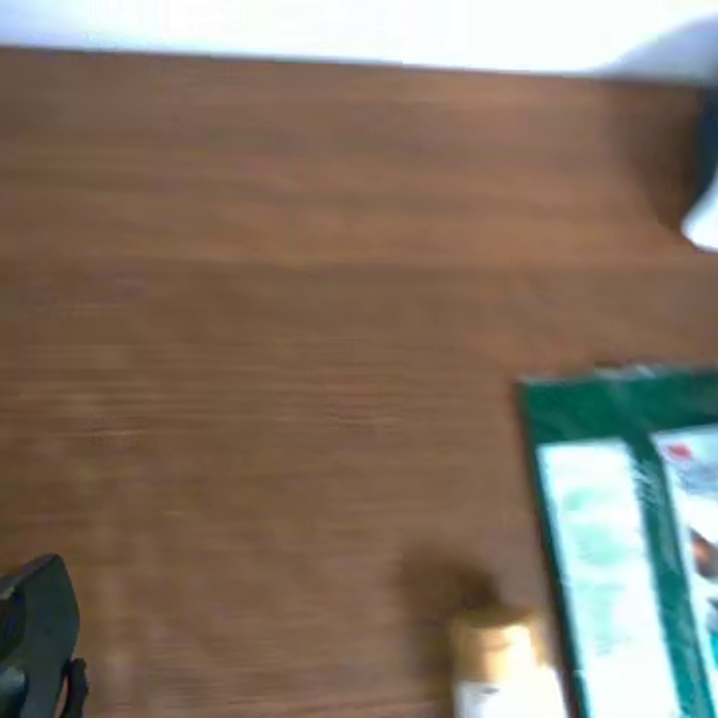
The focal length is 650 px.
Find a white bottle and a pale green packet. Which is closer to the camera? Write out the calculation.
White bottle: at (507, 675), depth ≈ 31.6 cm
Pale green packet: at (645, 487), depth ≈ 37.9 cm
Compare the depths: 31.6 < 37.9
Answer: white bottle
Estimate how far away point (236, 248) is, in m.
0.401
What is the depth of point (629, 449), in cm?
38.5
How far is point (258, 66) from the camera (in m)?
0.435
